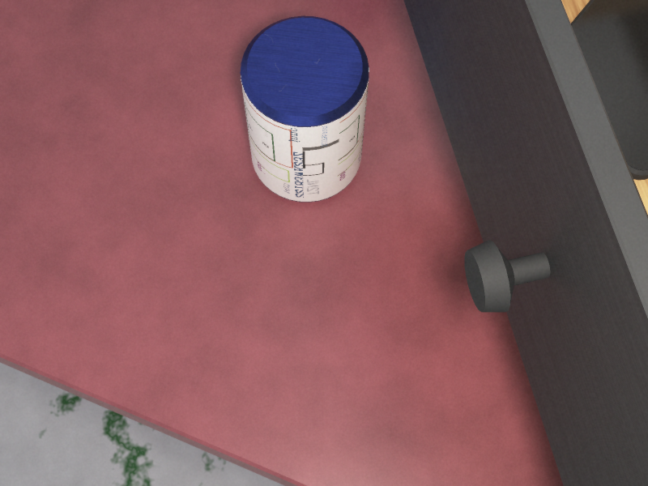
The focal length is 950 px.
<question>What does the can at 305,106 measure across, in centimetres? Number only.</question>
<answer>7.0</answer>
